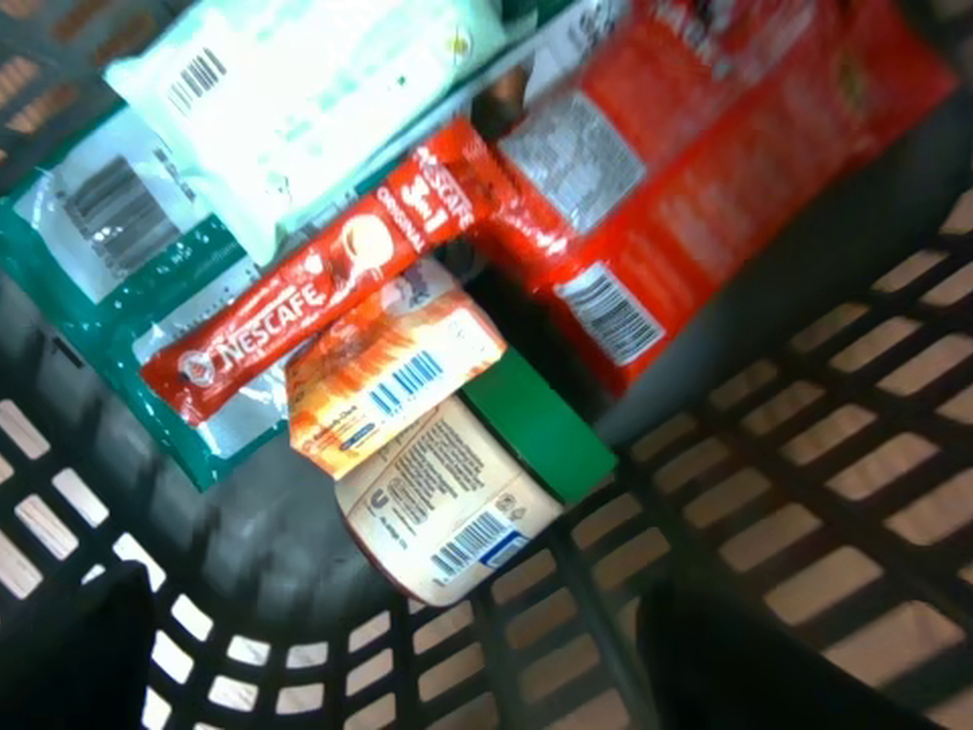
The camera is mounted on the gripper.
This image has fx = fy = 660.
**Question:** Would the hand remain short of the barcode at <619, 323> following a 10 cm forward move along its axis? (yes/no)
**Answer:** yes

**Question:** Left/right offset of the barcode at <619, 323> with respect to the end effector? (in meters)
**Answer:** right: 0.083 m

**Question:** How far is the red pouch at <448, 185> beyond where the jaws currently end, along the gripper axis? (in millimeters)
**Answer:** 154 mm

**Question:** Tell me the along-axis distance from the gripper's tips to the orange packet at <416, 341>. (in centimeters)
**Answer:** 11.8 cm

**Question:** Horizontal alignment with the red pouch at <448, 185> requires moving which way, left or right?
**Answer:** right

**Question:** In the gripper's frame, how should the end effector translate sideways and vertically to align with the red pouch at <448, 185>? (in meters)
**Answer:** right: 0.020 m / up: 0.029 m

